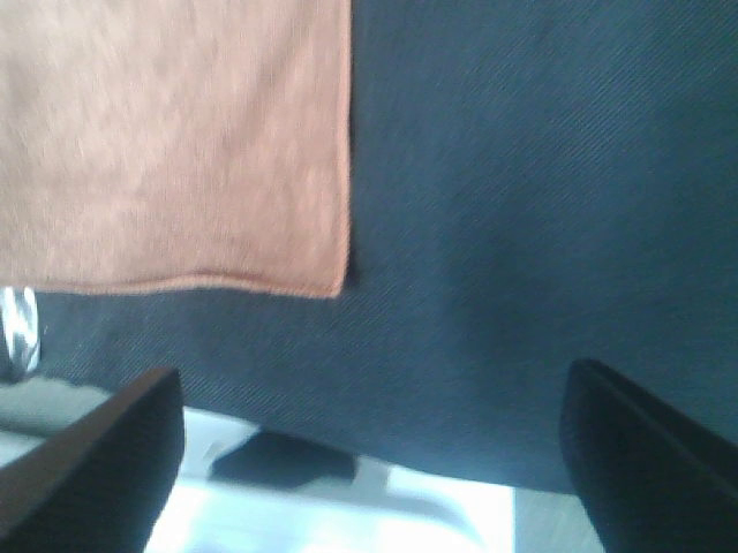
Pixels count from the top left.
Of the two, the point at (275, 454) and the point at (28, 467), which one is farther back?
The point at (275, 454).

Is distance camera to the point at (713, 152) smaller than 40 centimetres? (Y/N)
Y.

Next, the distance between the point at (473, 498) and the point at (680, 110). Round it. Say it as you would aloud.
Seventeen centimetres.

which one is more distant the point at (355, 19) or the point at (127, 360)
The point at (127, 360).

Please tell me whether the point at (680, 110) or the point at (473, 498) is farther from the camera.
The point at (473, 498).

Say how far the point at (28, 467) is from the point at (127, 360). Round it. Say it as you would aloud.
Twenty-one centimetres.

